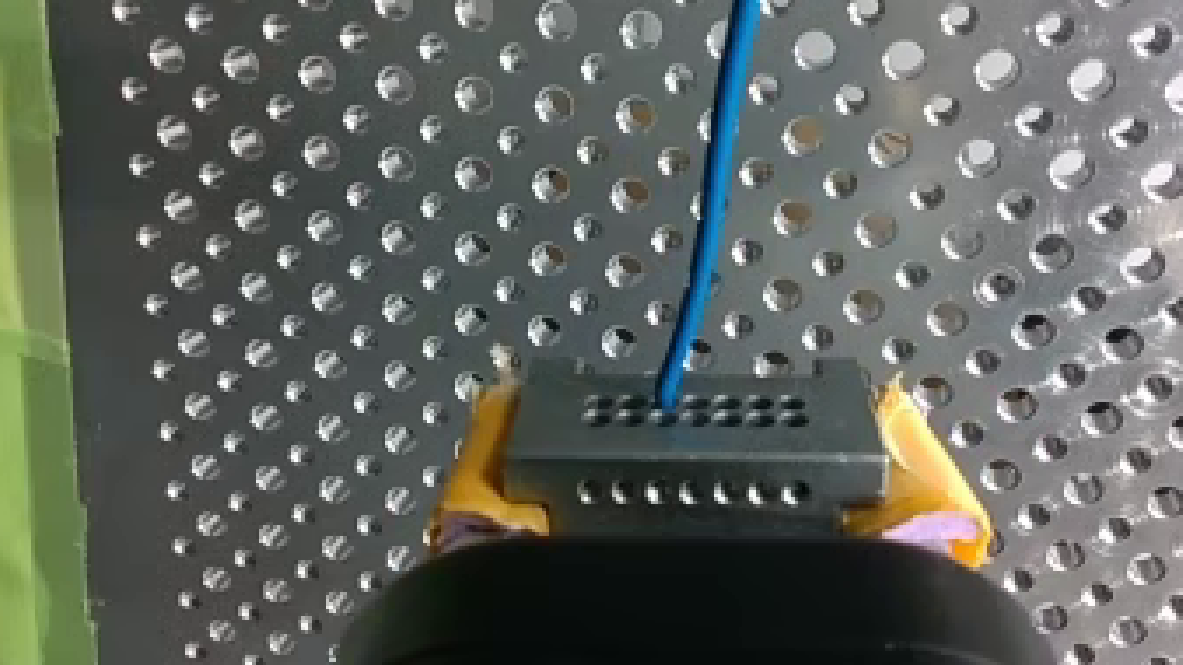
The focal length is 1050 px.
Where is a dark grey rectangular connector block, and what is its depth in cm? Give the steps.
Pixel: (750, 463)
Edge pixels: (509, 448), (883, 448)
Apparent span = 883 - 509 = 374 px
True span ≈ 4.1 cm
Distance from the camera = focal length · true span / apparent span = 1050 · 4.1 / 374 = 11.5 cm
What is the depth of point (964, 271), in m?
0.250
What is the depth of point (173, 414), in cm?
30.5
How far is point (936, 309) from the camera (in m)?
0.257
